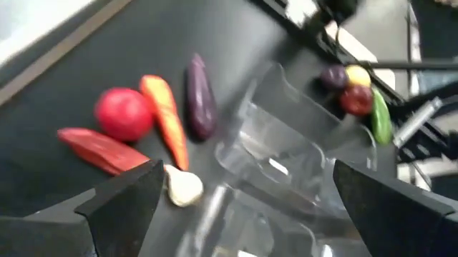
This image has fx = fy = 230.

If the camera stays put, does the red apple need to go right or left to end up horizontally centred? right
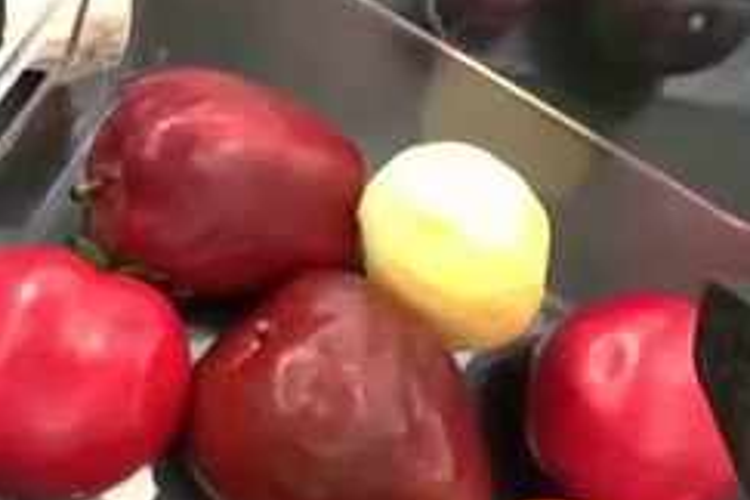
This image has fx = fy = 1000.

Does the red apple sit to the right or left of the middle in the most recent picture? left
